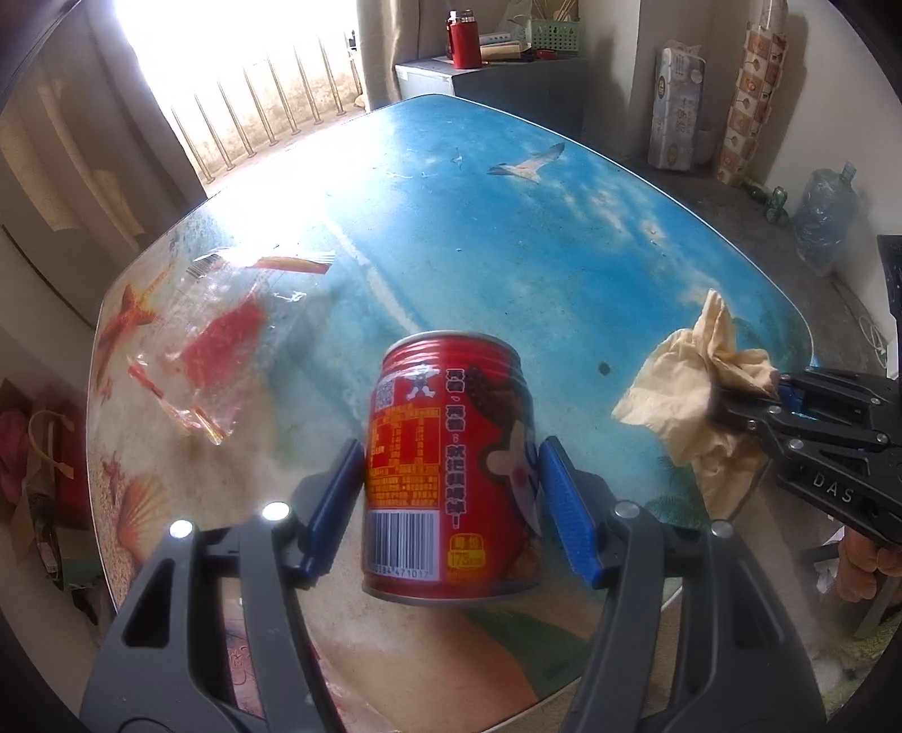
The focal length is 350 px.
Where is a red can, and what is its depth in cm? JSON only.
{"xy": [452, 530], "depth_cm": 8.8}
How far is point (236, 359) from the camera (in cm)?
20.2
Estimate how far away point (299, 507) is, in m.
0.078
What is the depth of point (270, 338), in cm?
21.1
